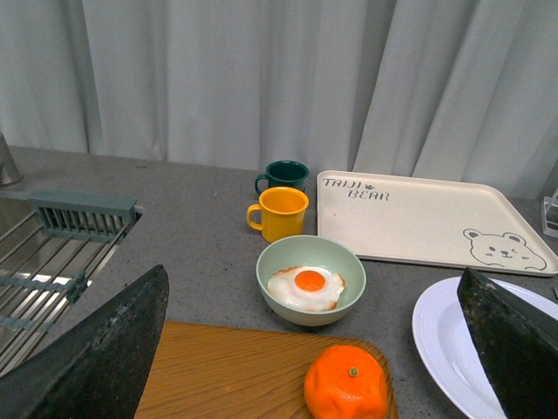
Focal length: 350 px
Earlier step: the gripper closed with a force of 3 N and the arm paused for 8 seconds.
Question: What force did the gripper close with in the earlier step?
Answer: 3 N

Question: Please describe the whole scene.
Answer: A dark grey surface stands in front of a pale curtain, with a wooden board, an orange fruit, a white plate and a cream tray with a bear drawing on it. Near the middle are a yellow cup, a dark green cup and a light green bowl holding a fried egg. A metal rack is on the left, and dark gripper fingers show at both sides.

Question: camera to the point at 228,59 distance pls
(in millimetres) Leave out the unit.
Answer: 640

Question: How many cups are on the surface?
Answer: There are two cups.

Question: Could you estimate how far the mandarin at 346,384 is from the camera, in millimetres? Leave out the unit.
Answer: 294

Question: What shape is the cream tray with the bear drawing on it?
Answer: A rectangle with rounded corners

